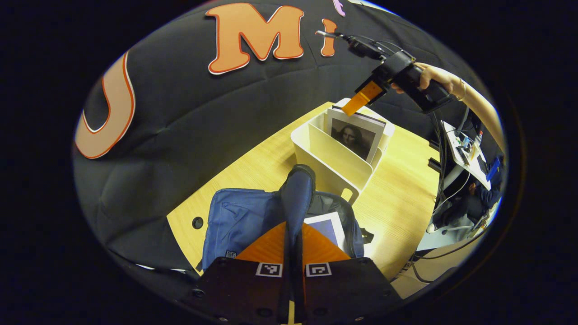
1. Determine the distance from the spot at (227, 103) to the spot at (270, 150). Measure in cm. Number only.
29.5
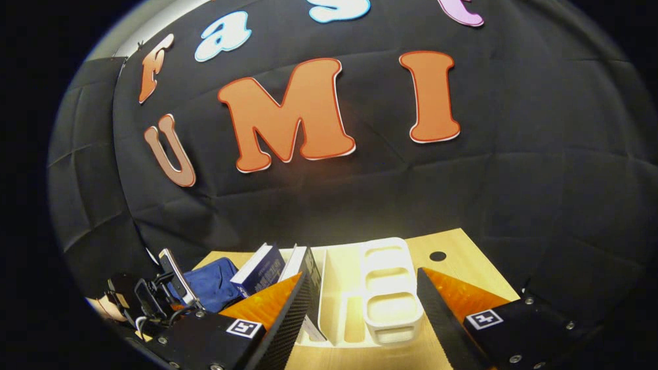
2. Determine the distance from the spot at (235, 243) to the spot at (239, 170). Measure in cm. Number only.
35.2
